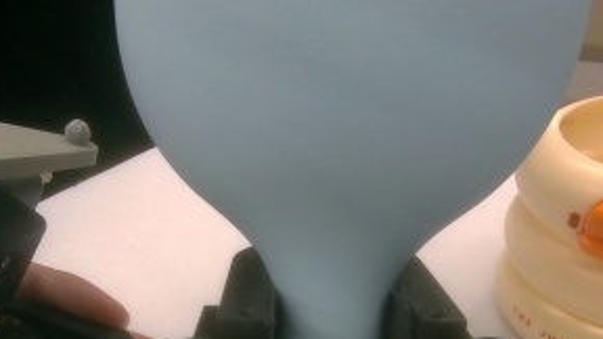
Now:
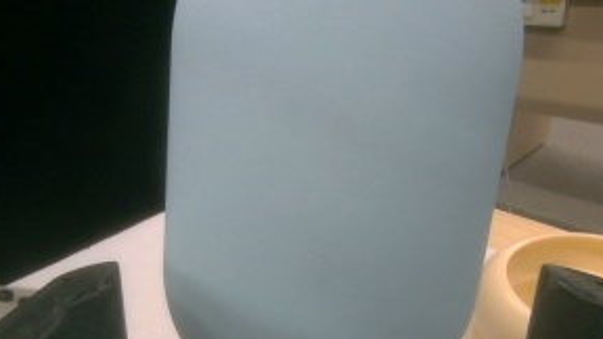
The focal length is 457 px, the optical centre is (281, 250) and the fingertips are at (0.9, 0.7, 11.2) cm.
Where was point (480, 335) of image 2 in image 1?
[526, 209]
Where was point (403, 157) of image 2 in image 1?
out of view
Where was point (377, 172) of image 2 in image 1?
out of view
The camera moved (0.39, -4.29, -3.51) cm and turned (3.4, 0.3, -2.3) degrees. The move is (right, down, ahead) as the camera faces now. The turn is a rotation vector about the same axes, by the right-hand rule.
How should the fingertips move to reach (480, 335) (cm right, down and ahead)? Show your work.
Same point in image 1: (526, 209)
Lens distortion: small
Without the rotation = (526, 209) rotated by (-3.4, -0.3, 2.3) degrees = (523, 246)
Shift in y = 246 - 335 = -89 px
Pixels from centre = 246 - 250 = -4 px
Depth = (focal length * move down - pixels from centre * move ahead) / shift = (457 * (-4.29) - (-4) * (-3.51)) / (-89) = (-1960.53 - 14.04) / (-89) = -1974.57 / (-89) = 22.2 cm
Right of the camera = (x - centre x) * depth / focal length = (480 - 281) * 22.2 / 457 = 9.7 cm
Down from the camera = (y - centre y) * depth / focal length = (335 - 250) * 22.2 / 457 = 4.1 cm
Offset = (right, down, depth) - fingertips = (9.7, 4.1, 22.2) - (0.9, 0.7, 11.2) = (8.8, 3.4, 11.0) cm
Between the fingers? no
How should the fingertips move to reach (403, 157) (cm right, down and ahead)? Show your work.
Same point in image 1: out of view, so can't triangulate
Depth ≈ 7.8 cm
Right of the camera = (x - centre x) * depth / focal length = (403 - 281) * 7.8 / 457 = 2.1 cm
Down from the camera = (y - centre y) * depth / focal length = (157 - 250) * 7.8 / 457 = -1.6 cm
Offset = (right, down, depth) - fingertips = (2.1, -1.6, 7.8) - (0.9, 0.7, 11.2) = (1.2, -2.3, -3.4) cm
Between the fingers? no
